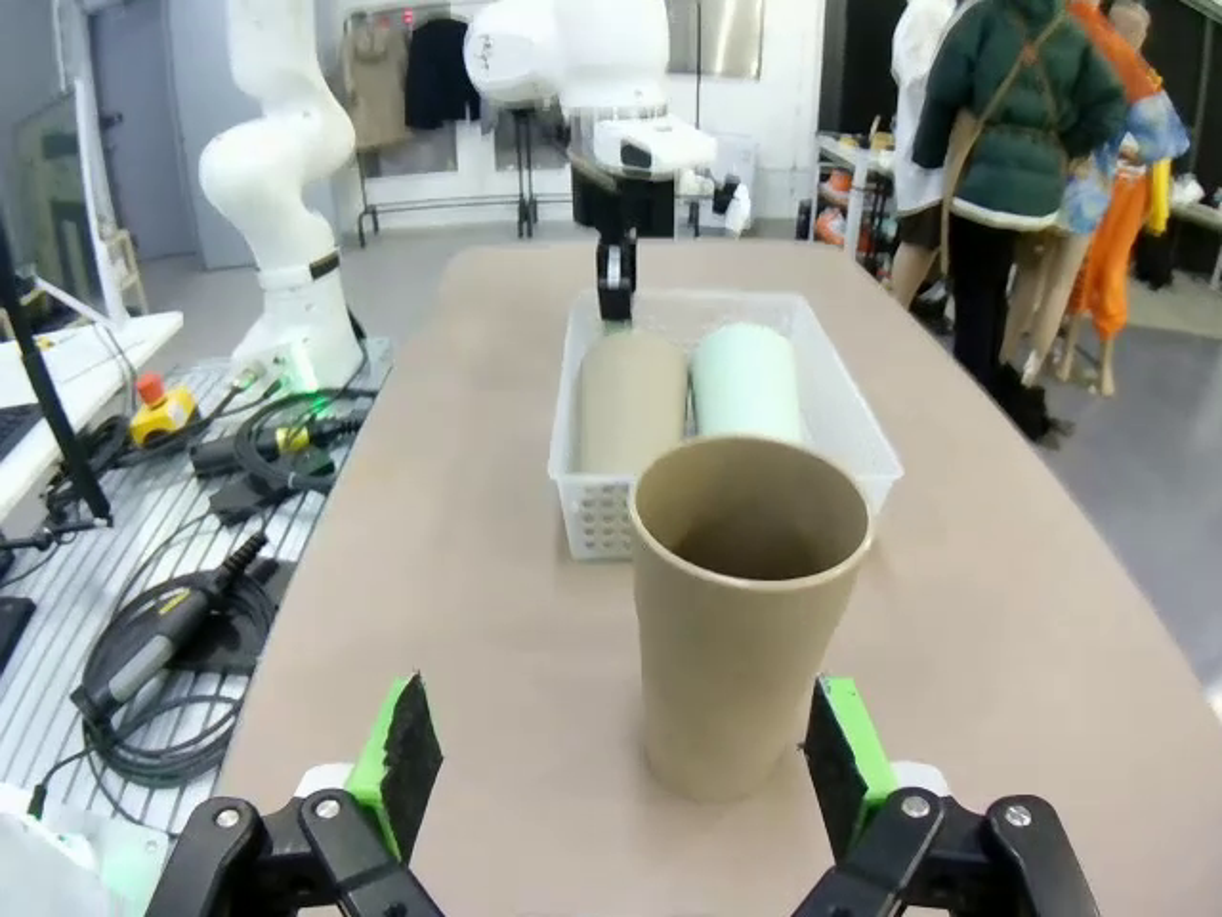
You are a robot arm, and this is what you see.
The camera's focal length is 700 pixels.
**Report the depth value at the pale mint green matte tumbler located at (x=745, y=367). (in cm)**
47.4 centimetres

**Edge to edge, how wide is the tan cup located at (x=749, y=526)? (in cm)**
7.1 centimetres

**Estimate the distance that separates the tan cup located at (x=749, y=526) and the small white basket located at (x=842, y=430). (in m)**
0.236 metres

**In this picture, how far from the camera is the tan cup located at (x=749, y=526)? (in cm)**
28.6 centimetres

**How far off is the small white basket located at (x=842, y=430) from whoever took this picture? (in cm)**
48.7 centimetres

